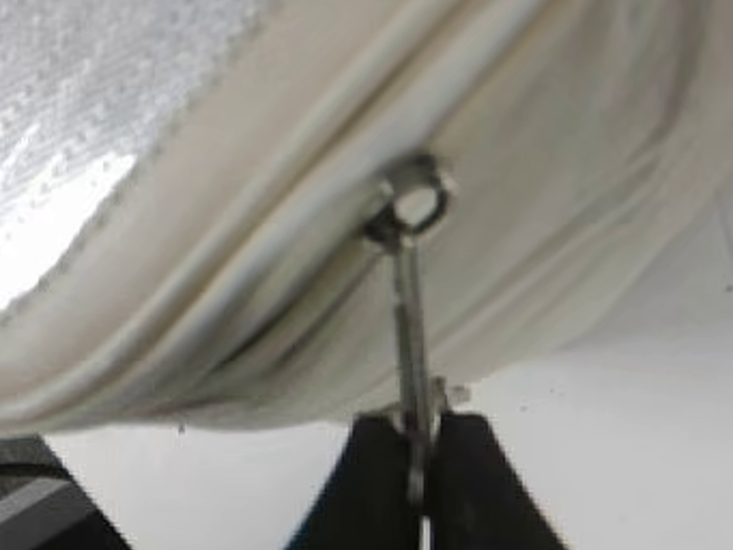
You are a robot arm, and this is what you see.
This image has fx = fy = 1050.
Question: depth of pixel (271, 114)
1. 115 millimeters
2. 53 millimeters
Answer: 1.

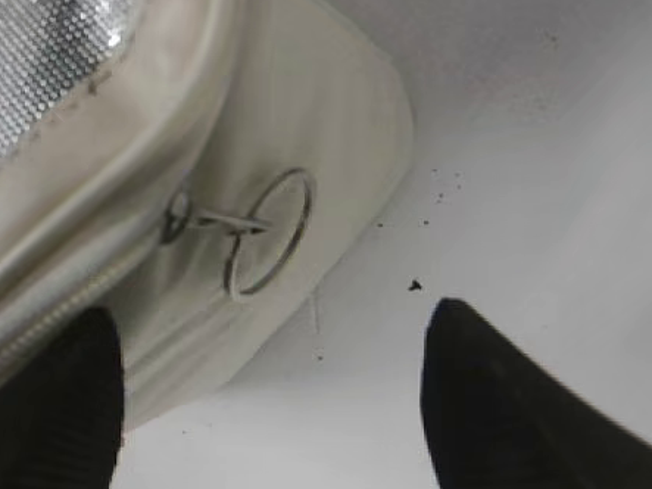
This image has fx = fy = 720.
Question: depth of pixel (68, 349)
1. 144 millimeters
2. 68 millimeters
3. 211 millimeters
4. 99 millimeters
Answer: 4.

